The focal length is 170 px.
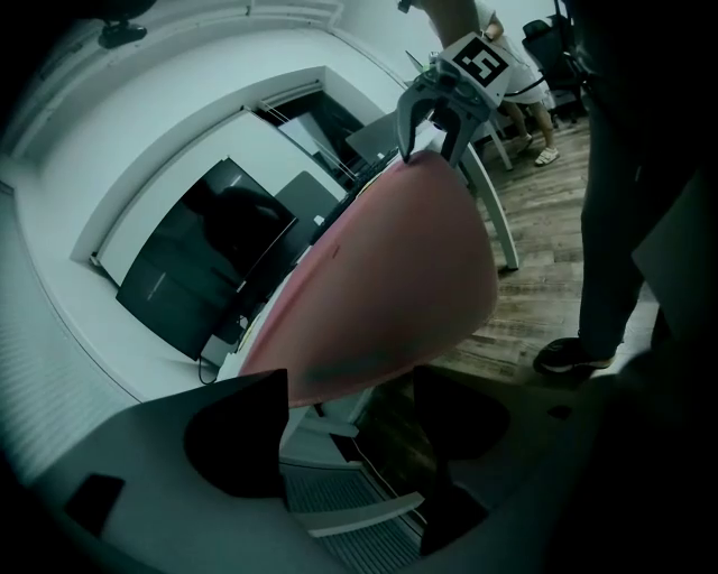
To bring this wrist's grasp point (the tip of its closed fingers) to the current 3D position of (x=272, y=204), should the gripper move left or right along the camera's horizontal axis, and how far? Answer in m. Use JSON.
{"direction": "left", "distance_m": 0.313}

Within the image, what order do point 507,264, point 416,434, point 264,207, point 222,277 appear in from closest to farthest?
point 222,277, point 264,207, point 416,434, point 507,264

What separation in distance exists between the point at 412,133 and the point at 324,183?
0.958 meters

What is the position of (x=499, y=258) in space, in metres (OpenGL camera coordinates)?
(0.818, 0.170, -0.801)

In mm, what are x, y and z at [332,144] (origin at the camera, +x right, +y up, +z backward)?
(-220, 1242, -1186)

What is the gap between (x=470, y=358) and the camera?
671 mm

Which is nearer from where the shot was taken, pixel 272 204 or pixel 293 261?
pixel 272 204

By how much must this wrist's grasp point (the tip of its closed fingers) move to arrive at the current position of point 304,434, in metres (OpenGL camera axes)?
(-0.261, -0.641, -0.517)

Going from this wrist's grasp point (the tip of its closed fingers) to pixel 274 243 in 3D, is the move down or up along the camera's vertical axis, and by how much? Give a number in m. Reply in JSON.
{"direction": "up", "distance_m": 0.208}

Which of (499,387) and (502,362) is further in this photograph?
(502,362)

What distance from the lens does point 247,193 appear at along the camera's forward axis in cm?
47.4

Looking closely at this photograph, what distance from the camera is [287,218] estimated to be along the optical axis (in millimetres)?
562

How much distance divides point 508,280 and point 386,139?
1166mm

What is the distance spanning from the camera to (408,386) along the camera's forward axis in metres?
0.820

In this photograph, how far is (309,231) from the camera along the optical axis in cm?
72.2

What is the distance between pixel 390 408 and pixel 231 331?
0.868 metres

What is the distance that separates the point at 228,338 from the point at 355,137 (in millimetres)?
1228

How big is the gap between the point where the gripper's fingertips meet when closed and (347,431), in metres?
0.995

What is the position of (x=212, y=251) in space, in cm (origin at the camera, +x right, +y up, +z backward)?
(-46.6, 11.6, -43.6)

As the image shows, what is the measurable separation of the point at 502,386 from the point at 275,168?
153.8cm

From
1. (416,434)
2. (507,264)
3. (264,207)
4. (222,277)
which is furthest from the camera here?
(507,264)

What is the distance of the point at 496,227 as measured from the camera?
0.580 metres

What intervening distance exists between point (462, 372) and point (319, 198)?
1056mm

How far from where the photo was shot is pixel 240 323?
0.576 metres

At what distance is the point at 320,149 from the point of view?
3.706 feet

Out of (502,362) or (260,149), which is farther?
(260,149)

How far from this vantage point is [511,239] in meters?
0.593
